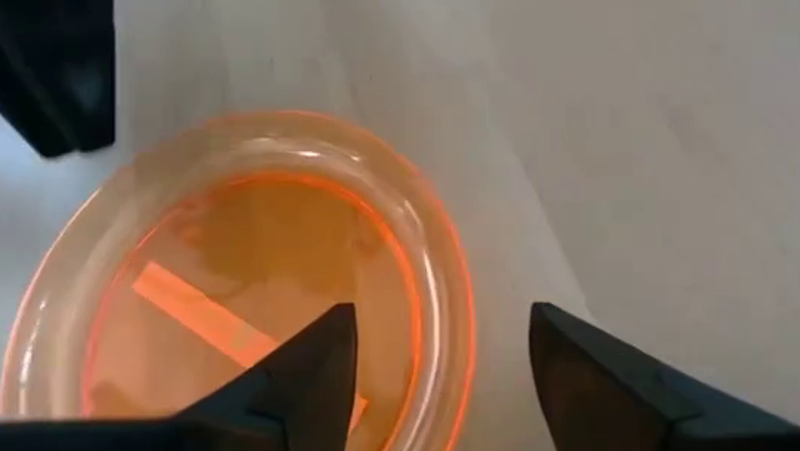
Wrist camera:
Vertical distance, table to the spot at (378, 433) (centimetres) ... 0
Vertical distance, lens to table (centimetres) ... 14
